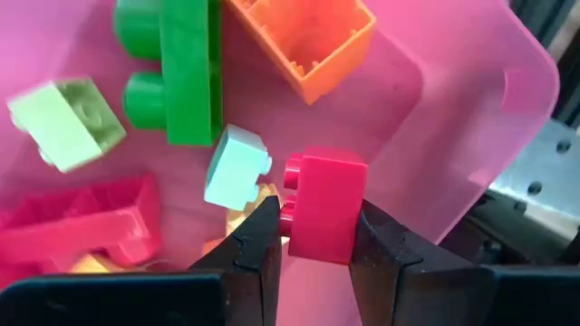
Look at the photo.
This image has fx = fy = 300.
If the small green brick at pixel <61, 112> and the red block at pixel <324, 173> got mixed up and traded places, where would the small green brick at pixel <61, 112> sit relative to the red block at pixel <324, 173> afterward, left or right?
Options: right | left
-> right
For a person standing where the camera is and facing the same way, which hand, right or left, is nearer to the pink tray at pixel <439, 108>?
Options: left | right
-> right
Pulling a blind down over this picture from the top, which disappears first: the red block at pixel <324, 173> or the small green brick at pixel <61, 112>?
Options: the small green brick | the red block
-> the small green brick
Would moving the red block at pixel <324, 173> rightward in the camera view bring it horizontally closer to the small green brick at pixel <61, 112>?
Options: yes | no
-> no
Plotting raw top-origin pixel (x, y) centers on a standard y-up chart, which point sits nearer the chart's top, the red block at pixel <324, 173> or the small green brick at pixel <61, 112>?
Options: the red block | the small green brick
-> the red block
